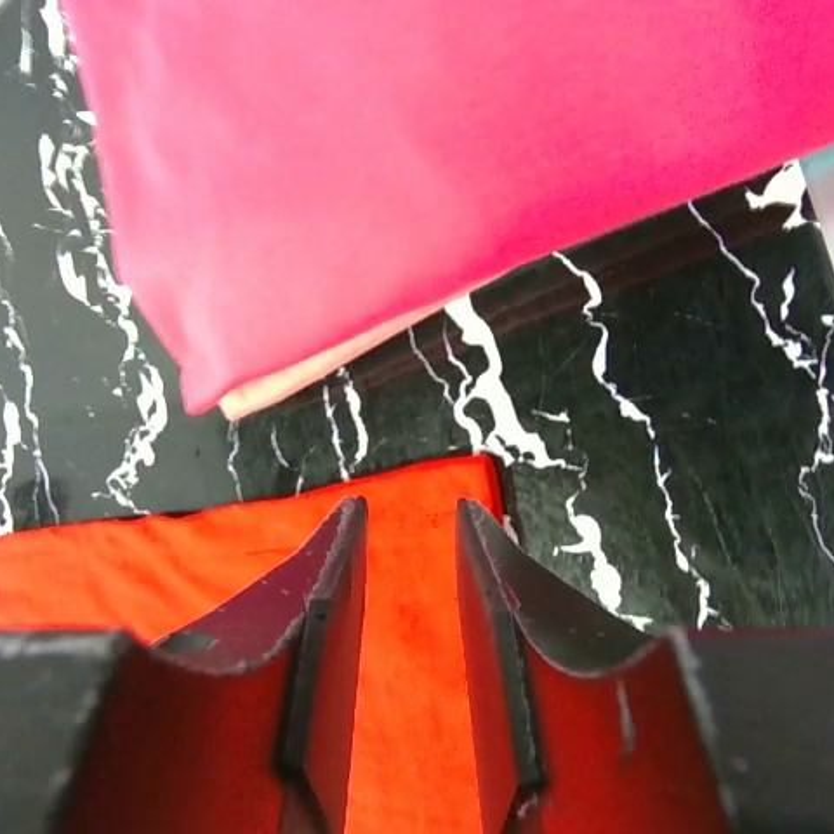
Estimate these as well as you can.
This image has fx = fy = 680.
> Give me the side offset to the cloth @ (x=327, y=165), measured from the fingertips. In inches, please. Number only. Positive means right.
-0.8
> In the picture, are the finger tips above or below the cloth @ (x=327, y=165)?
below
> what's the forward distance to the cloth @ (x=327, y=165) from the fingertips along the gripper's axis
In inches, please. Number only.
2.9
